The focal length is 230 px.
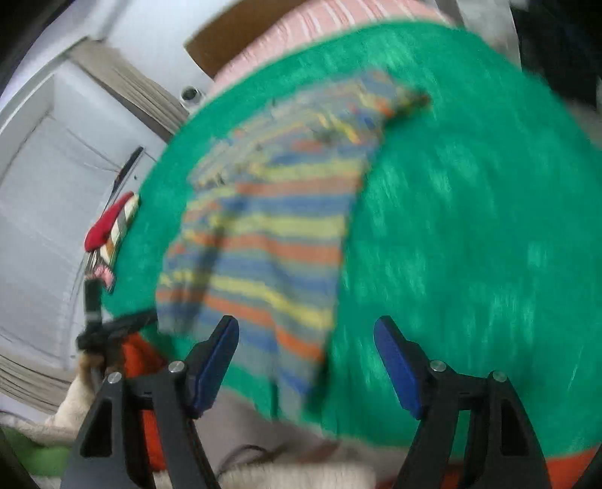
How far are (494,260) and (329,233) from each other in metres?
0.162

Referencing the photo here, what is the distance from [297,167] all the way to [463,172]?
8.06 inches

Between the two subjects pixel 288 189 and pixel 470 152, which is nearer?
pixel 470 152

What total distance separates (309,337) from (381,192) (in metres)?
0.160

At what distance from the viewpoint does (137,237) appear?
60.0 cm

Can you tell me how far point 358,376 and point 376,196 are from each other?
0.573ft

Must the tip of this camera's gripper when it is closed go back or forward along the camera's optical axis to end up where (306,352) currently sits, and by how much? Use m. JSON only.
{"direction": "forward", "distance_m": 0.065}

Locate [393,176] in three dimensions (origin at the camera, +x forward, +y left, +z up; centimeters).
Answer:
(22.4, -9.7, 8.5)

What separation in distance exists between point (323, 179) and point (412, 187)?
102 mm

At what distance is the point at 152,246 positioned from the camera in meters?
0.498

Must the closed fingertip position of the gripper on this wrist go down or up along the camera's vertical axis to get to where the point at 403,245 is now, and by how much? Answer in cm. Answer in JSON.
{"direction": "up", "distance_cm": 4.7}

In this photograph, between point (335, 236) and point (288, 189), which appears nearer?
point (335, 236)

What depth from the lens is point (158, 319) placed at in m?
0.270

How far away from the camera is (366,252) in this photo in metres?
0.212

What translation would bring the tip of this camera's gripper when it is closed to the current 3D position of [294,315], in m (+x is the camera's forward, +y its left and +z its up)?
(0.086, 0.010, -0.019)

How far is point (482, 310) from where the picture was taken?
0.139 m

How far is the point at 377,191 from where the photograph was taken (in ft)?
0.747

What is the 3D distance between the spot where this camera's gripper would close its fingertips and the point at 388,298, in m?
0.093

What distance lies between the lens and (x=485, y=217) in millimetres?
157

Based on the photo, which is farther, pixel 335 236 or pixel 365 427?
pixel 335 236

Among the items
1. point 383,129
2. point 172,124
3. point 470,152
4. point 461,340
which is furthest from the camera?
point 172,124

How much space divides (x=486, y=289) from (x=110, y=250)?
1.018 meters

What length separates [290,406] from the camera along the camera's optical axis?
6.88 inches

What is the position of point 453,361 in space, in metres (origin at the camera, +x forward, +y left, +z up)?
(0.140, -0.118, -0.082)

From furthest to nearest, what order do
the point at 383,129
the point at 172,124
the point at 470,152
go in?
the point at 172,124, the point at 383,129, the point at 470,152

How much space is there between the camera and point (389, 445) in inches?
5.28

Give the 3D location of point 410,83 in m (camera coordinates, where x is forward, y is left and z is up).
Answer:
(0.262, -0.172, 0.277)
